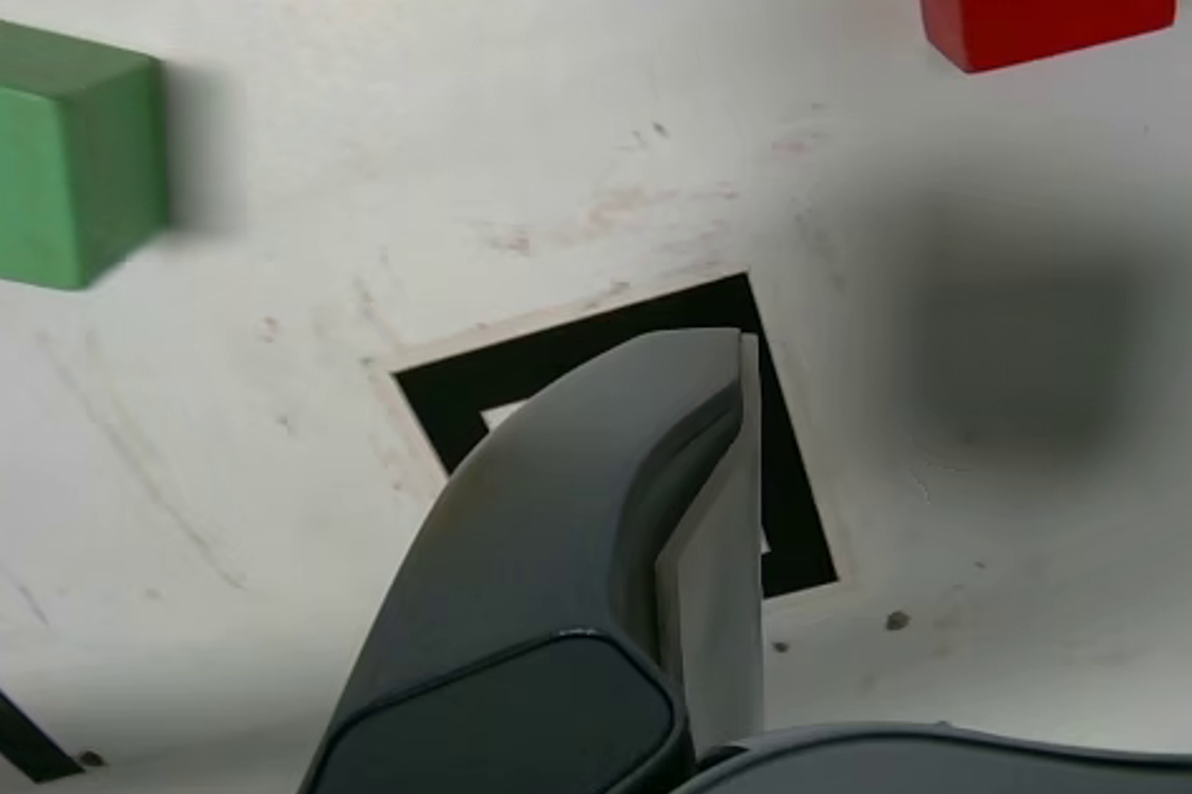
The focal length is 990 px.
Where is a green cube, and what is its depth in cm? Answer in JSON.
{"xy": [44, 124], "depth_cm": 18.8}
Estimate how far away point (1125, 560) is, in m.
0.302
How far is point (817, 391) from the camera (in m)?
0.266
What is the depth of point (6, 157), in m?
0.189
